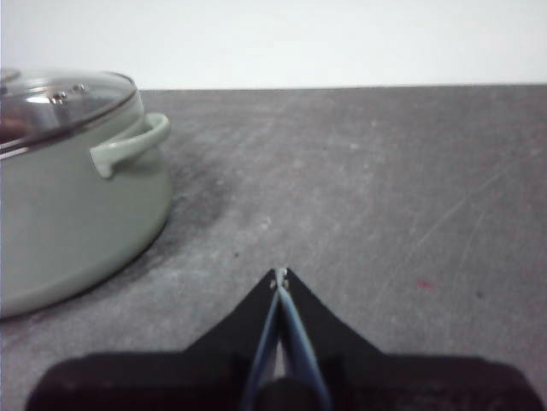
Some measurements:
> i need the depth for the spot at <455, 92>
Estimated at 66.2 cm.
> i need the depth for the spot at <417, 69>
Estimated at 71.2 cm.
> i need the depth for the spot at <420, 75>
Estimated at 71.5 cm.
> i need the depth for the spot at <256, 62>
Estimated at 79.7 cm.
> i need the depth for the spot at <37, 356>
Estimated at 27.4 cm.
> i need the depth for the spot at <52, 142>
Estimated at 25.7 cm.
